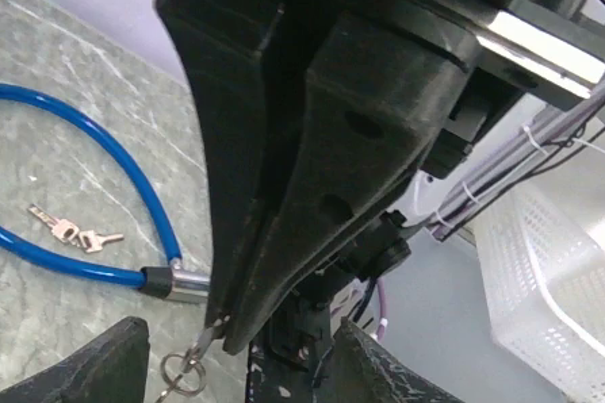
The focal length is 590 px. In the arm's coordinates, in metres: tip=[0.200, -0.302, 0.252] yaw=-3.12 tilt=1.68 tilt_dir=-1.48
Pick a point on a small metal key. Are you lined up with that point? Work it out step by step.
Small metal key: pixel (64, 230)
Spot straight below the gripper: (240, 329)
Offset right in the image ≈ -0.031 m
Offset up in the image ≈ 0.244 m
Image right, in the arm's axes = (cos(yaw), sin(yaw)) = (cos(-3.12), sin(-3.12)) = (-1.000, -0.022)
Image up, in the arm's axes = (-sin(yaw), cos(yaw)) = (0.022, -1.000)
Move = offset right × image right + offset up × image up = -0.031 × (-1.000, -0.022) + 0.244 × (0.022, -1.000) = (0.036, -0.243) m
New position = tip + move = (0.200, -0.302) + (0.036, -0.243) = (0.236, -0.545) m
Length of the move = √(0.036² + (-0.243)²) = 0.246 m
Lined up (within 0.02 m)? 0.246 ≥ 0.02, so no
